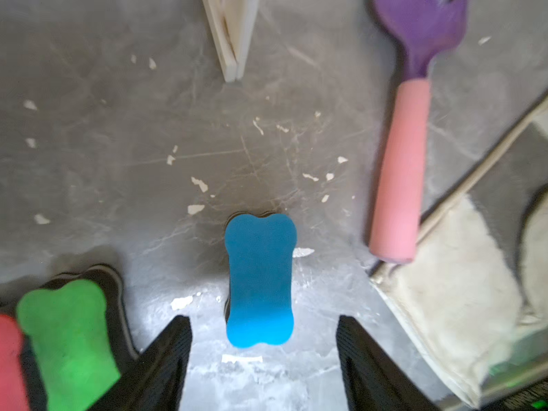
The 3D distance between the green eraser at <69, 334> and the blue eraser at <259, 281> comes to 9.8cm.
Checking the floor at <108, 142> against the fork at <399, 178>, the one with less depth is the floor.
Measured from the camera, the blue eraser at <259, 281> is 12.7cm away.
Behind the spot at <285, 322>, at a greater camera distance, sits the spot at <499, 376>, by 6.7cm.
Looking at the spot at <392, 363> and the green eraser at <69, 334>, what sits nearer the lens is the spot at <392, 363>.
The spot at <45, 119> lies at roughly 11.3cm from the camera.
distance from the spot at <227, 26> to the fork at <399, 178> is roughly 12.6cm
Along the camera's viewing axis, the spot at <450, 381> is 18.6cm out.
